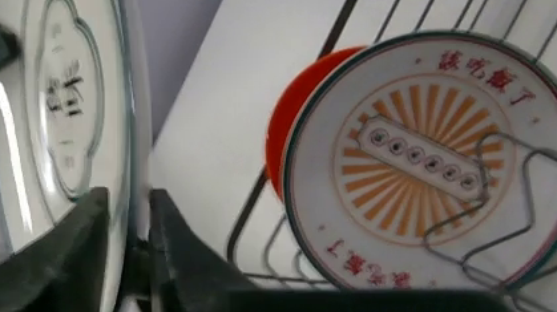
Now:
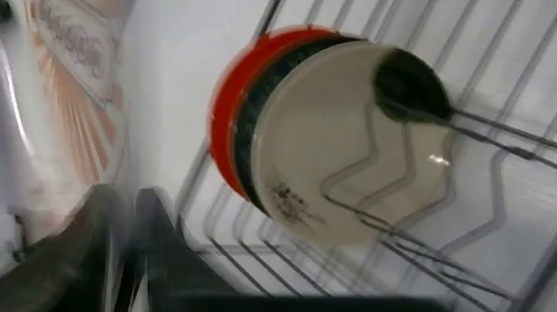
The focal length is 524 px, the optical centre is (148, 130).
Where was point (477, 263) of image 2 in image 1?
out of view
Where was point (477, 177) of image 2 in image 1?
out of view
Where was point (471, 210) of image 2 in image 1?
out of view
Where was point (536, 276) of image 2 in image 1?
out of view
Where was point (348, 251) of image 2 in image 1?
hidden
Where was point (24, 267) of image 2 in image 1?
on the gripper
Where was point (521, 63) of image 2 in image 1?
out of view
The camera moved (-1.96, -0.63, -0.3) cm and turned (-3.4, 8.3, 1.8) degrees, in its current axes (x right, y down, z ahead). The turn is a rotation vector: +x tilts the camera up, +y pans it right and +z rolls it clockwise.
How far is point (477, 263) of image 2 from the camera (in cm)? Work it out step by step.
In image 1: out of view, so can't triangulate
Depth by eye ≈ 35.0 cm
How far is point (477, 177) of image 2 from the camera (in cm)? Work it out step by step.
In image 1: out of view, so can't triangulate
Depth by eye ≈ 36.3 cm
